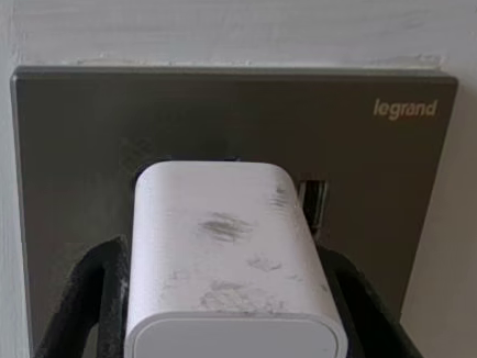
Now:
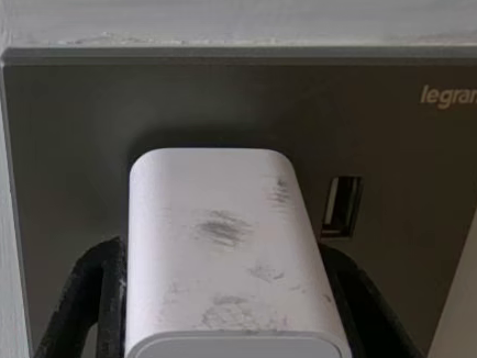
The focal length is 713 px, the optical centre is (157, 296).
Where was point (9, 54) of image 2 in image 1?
[20, 70]
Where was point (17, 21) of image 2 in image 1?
[26, 44]
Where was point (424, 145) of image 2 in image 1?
[379, 152]
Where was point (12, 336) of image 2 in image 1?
[14, 336]
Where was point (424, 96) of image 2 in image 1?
[376, 108]
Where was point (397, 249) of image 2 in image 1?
[359, 248]
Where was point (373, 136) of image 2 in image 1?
[334, 144]
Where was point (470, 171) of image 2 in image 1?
[420, 176]
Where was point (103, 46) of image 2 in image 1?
[101, 67]
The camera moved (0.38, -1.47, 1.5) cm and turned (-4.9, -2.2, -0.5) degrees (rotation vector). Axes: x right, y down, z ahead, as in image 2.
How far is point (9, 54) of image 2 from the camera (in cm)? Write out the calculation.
Match in image 1: (20, 70)
Lens distortion: small
Without the rotation = (20, 70) rotated by (4.9, 2.2, 0.5) degrees = (47, 2)
Parallax in y = 2 - 54 = -52 px
Pixels from centre = 2 - 296 = -294 px
Depth = (focal length * move down - pixels from centre * move ahead) / parallax = (713 * (-1.47) - (-294) * 1.5) / (-52) = (-1048.11 - (-441)) / (-52) = -607.11 / (-52) = 11.7 cm
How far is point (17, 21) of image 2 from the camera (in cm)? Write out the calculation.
Match in image 1: (26, 44)
Lens distortion: small
Without the rotation = (26, 44) rotated by (4.9, 2.2, 0.5) degrees = (53, -26)
Parallax in y = -26 - 21 = -47 px
Pixels from centre = -26 - 296 = -322 px
Depth = (focal length * move down - pixels from centre * move ahead) / parallax = (713 * (-1.47) - (-322) * 1.5) / (-47) = (-1048.11 - (-483)) / (-47) = -565.11 / (-47) = 12.0 cm
